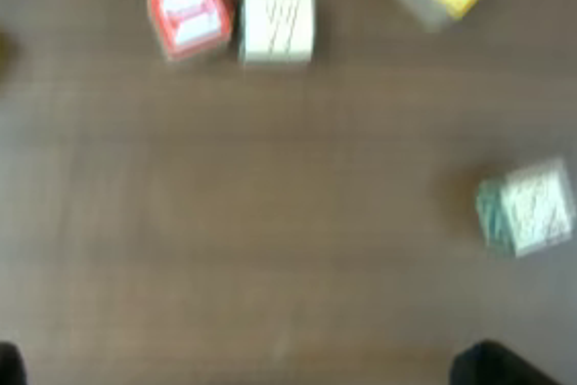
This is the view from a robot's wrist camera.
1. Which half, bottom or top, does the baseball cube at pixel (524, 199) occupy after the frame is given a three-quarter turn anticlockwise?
bottom
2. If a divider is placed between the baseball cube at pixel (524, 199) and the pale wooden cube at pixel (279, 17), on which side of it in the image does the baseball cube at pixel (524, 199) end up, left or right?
right
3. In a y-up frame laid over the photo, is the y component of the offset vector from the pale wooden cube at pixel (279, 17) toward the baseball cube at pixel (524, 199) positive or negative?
negative
